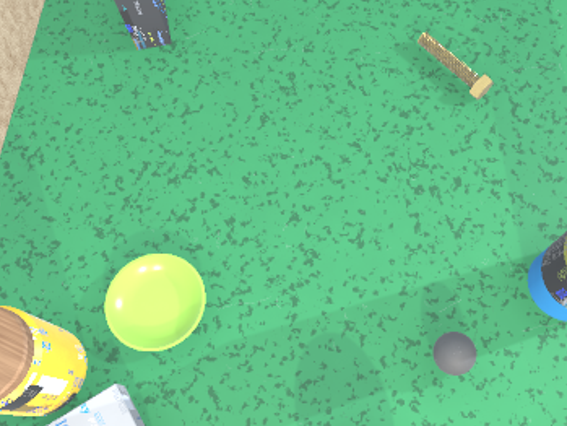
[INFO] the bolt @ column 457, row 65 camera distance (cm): 65.4
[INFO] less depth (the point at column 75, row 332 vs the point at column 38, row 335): point at column 38, row 335
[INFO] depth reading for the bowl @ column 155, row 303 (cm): 59.3
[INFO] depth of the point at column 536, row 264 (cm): 56.2
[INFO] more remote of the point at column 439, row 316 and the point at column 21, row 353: point at column 439, row 316
